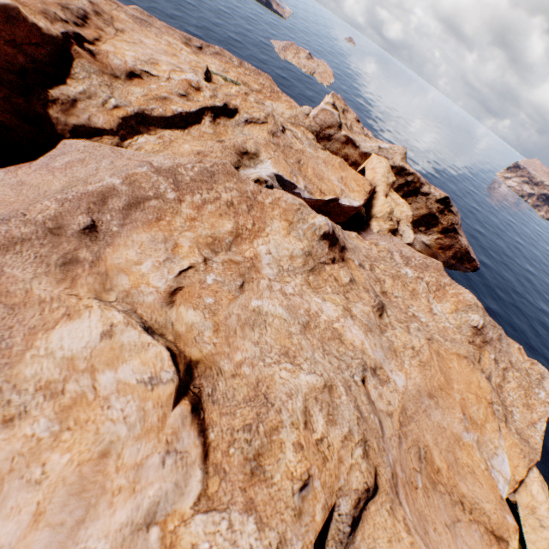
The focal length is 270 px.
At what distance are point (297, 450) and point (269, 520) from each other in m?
2.79

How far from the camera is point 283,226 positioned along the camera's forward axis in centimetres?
2619

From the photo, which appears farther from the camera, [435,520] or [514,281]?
[514,281]

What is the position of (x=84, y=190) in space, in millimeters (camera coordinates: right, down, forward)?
(-12232, -5440, 17672)

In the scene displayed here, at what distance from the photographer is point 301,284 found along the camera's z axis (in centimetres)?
2348

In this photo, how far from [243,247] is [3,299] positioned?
1442cm

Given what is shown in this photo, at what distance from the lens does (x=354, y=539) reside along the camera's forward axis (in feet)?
43.9

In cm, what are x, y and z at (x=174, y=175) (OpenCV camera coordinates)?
(-792, -785, 2175)

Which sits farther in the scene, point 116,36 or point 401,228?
point 401,228

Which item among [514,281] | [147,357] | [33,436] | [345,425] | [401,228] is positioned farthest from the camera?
[514,281]

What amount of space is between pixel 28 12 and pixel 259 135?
906 inches

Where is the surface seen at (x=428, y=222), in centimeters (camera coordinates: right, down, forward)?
(3455, -1165, 6159)

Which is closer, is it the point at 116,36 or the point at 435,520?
the point at 435,520

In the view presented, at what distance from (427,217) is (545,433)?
42443 mm

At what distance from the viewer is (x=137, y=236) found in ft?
59.3

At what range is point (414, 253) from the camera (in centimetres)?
4169

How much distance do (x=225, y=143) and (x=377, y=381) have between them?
2647cm

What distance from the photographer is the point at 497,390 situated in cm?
3466

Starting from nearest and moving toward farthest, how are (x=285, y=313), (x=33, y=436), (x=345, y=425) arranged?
(x=33, y=436)
(x=345, y=425)
(x=285, y=313)

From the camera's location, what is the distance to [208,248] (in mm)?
20547

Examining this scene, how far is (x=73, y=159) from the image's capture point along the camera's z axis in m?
21.2

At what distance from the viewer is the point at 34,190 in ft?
59.7

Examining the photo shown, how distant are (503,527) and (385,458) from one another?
986cm
